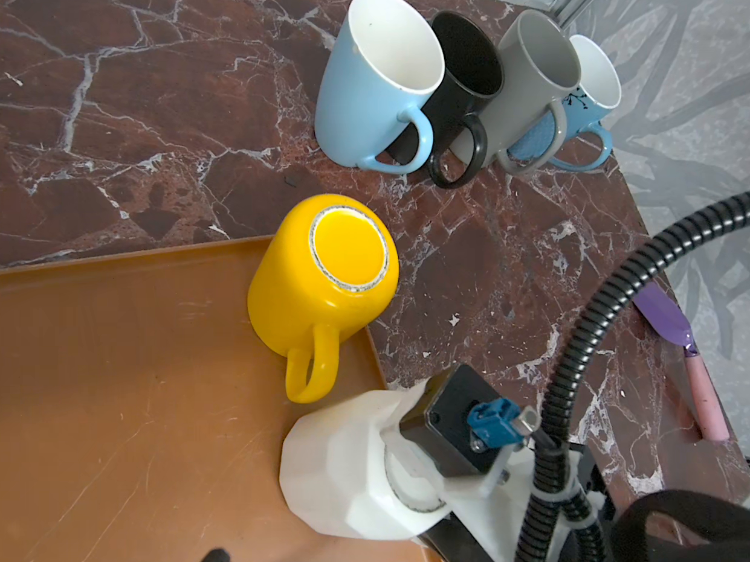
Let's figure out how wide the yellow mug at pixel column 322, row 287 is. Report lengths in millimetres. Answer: 74 millimeters
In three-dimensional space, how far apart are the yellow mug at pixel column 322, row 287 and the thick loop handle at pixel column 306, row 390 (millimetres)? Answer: 62 millimeters
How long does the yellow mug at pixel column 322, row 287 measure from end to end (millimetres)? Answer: 111 millimeters
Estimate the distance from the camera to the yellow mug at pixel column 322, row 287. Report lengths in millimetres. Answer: 228 millimeters
